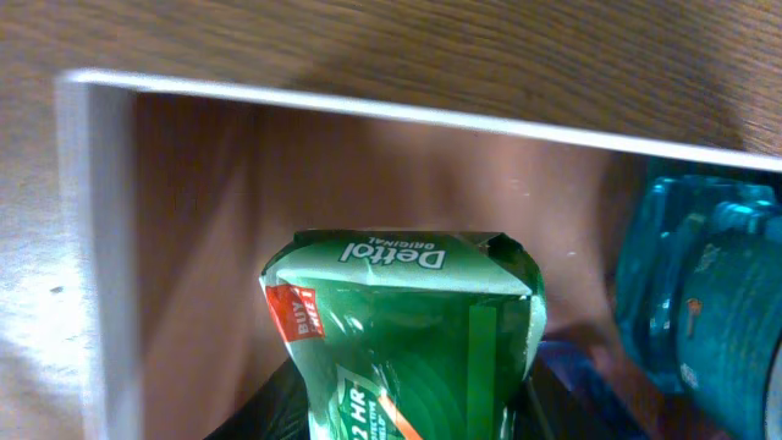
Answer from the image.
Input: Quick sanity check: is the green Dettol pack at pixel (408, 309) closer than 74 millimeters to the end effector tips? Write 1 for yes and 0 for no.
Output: 1
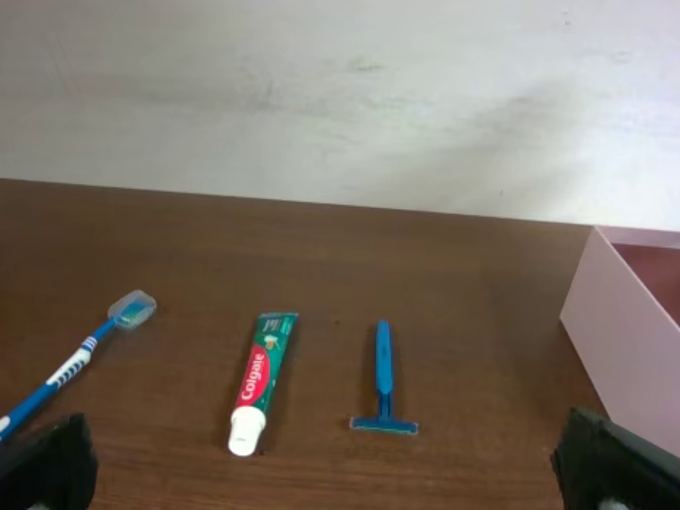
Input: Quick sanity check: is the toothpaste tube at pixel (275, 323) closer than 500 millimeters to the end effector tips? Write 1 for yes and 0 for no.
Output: 1
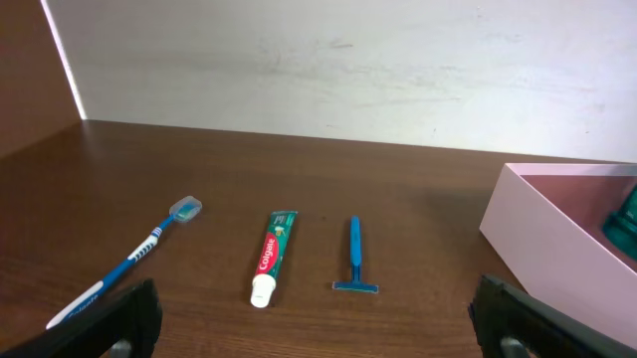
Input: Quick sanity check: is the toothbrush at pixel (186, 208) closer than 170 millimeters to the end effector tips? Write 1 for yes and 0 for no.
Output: 0
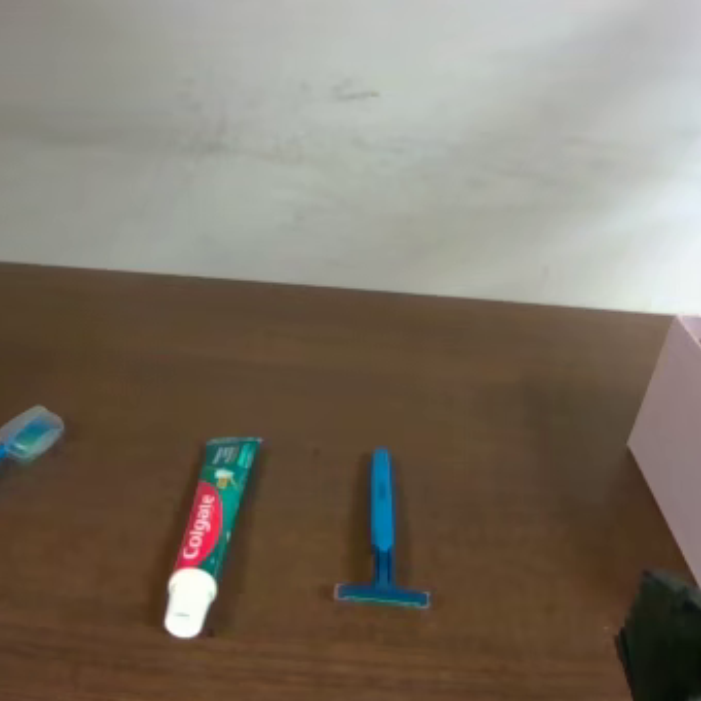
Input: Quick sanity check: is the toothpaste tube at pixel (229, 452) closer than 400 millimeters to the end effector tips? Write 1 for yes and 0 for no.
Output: 1
